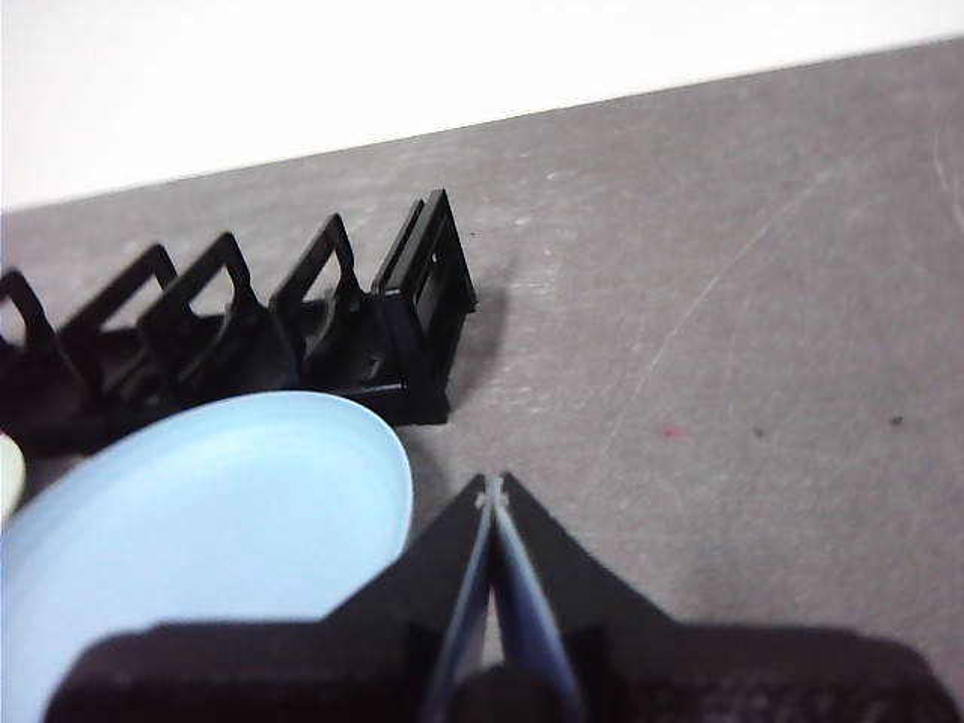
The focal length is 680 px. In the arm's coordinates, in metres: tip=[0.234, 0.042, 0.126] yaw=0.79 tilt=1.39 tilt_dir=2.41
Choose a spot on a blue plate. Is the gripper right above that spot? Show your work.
Blue plate: pixel (195, 520)
Going straight down, the gripper lands: below the image
Offset right in the image ≈ -0.170 m
Offset up in the image ≈ 0.144 m
Image right, in the arm's axes = (cos(yaw), sin(yaw)) = (cos(0.79), sin(0.79)) = (0.704, 0.710)
Image up, in the arm's axes = (-sin(yaw), cos(yaw)) = (-0.710, 0.704)
Move = offset right · image right + offset up · image up = -0.170 · (0.704, 0.710) + 0.144 · (-0.710, 0.704) = (-0.222, -0.019) m
Goal = tip + move = (0.234, 0.042) + (-0.222, -0.019) = (0.012, 0.023) m
Length of the move = √((-0.222)² + (-0.019)²) = 0.223 m
Lined up (within 0.02 m)? 0.223 ≥ 0.02, so no
